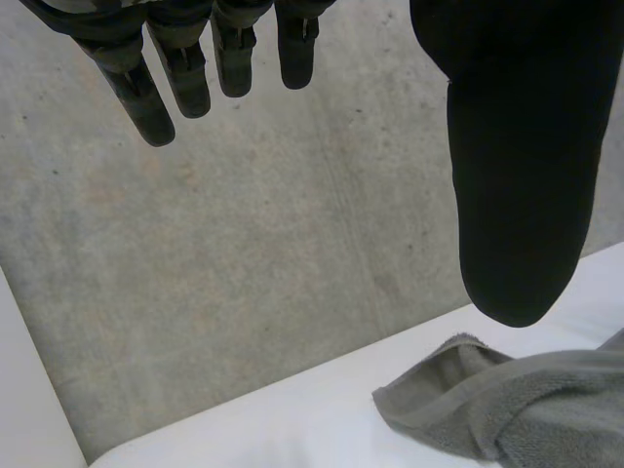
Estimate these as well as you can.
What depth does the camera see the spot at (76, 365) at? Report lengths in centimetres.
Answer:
63.7
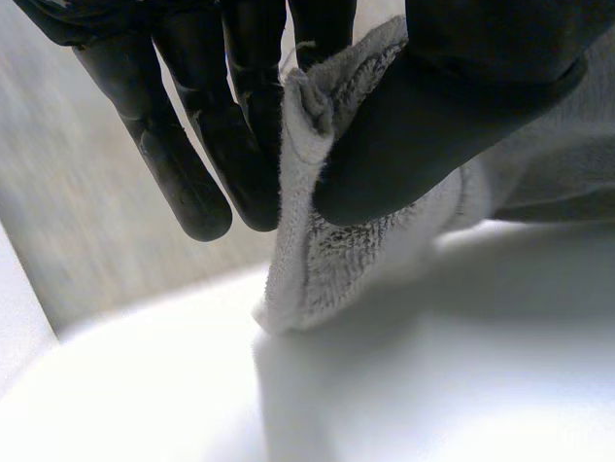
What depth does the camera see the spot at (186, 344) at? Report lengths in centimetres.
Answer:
45.1
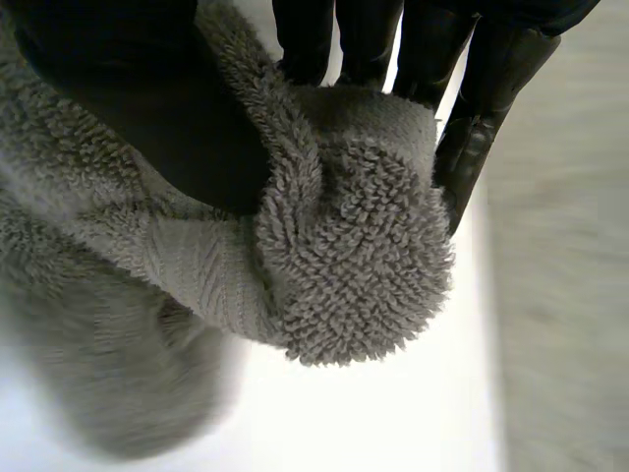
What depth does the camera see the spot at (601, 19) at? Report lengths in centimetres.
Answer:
56.8
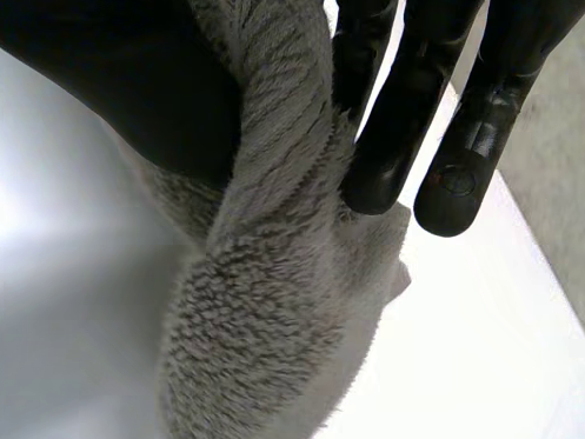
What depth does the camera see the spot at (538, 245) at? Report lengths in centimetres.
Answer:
64.9
